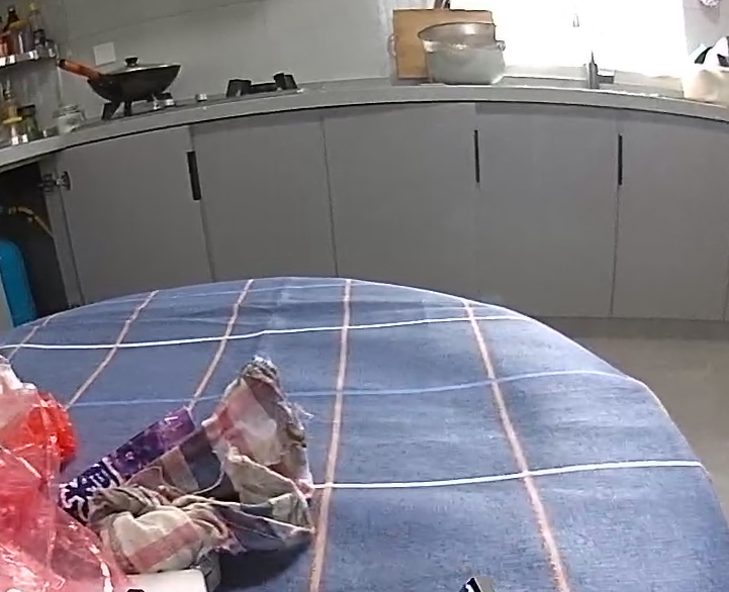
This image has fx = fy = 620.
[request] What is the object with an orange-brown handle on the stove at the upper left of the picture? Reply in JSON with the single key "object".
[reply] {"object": "frying pan with a lid"}
[request] Does the blue checked tablecloth at [409, 505] appear closer to the camera than pixel [583, 238] in this picture?
[reply] Yes
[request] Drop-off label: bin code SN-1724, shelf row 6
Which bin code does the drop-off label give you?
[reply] The bin code on the label is SN-1724.
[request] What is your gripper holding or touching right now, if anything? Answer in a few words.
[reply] Nothing that can be seen.
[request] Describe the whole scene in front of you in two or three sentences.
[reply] This is a kitchen with a rounded table in the foreground, covered by a blue cloth with white and orange lines. A crumpled checked cloth, something purple and some red see-through plastic lie on the left of the table. Behind it, grey cabinets run under a counter with a stove, a pan, a large pot and a sink tap near a bright window.
[request] Depth to the purple wrapper at [126, 470], please.
[reply] Approximately 0.25m
[request] quick q: the crumpled checked cloth at [228, 485] under 0.5m from the cam?
[reply] Yes
